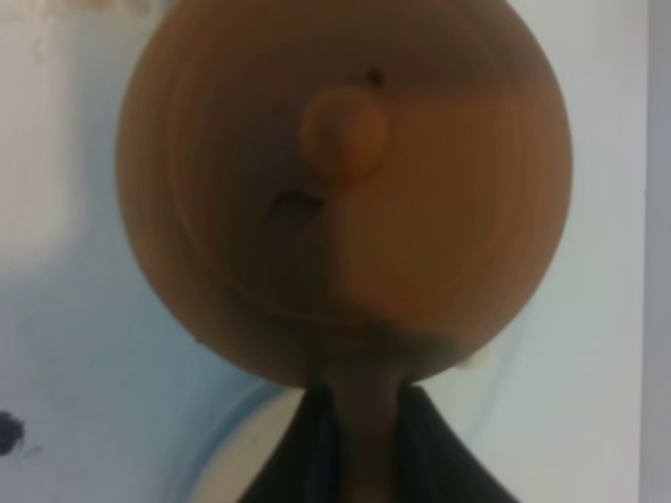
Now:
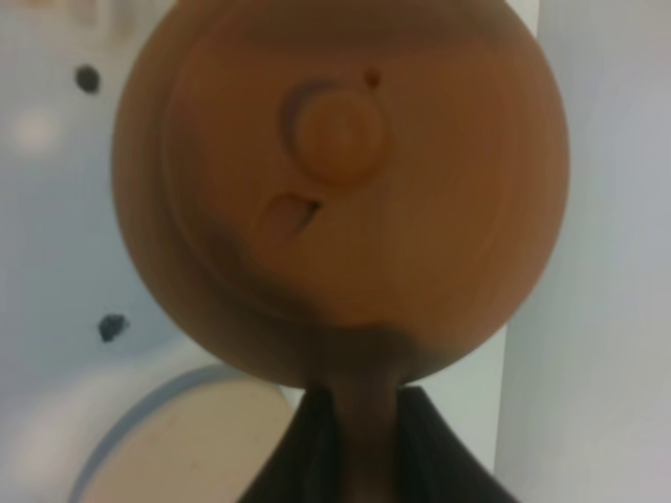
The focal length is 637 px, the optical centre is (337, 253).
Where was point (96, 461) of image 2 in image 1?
[202, 467]
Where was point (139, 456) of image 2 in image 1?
[245, 461]
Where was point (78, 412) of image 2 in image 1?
[179, 417]
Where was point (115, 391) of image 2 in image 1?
[215, 395]
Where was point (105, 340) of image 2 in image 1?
[200, 342]
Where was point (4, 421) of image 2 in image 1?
[106, 429]
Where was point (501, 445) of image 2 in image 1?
[649, 443]
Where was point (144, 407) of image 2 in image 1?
[246, 410]
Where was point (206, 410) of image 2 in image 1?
hidden
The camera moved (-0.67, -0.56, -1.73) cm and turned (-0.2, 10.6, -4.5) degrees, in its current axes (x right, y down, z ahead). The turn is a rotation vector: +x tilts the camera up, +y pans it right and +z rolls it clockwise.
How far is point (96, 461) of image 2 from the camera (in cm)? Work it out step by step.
Same point in image 1: (202, 467)
Lens distortion: small
Without the rotation = (202, 467) rotated by (0.2, -10.6, 4.5) degrees = (55, 461)
Parallax in x = 55 - 96 = -41 px
Pixels from centre = 55 - 337 = -282 px
Depth = (focal length · move right - pixels from centre · move ahead) / parallax = (637 · (-0.67) - (-282) · (-1.73)) / (-41) = (-426.79 - 487.86) / (-41) = -914.65 / (-41) = 22.3 cm
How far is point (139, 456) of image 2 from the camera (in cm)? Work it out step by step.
Same point in image 1: (245, 461)
Lens distortion: small
Without the rotation = (245, 461) rotated by (0.2, -10.6, 4.5) degrees = (103, 455)
Parallax in x = 103 - 139 = -36 px
Pixels from centre = 103 - 337 = -234 px
Depth = (focal length · move right - pixels from centre · move ahead) / parallax = (637 · (-0.67) - (-234) · (-1.73)) / (-36) = (-426.79 - 404.82) / (-36) = -831.61 / (-36) = 23.1 cm
